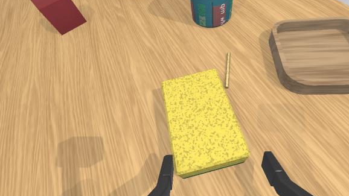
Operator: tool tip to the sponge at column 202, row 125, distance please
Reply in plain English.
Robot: I'd put it at 33 mm.
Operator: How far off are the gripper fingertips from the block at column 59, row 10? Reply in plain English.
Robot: Distance is 349 mm.
